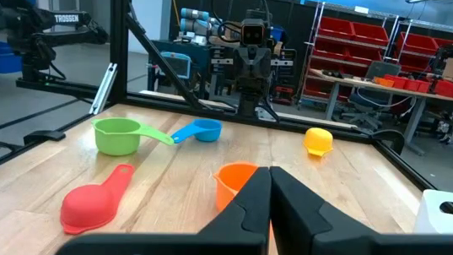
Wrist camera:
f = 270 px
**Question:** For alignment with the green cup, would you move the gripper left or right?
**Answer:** left

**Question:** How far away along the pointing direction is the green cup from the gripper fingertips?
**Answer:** 330 mm

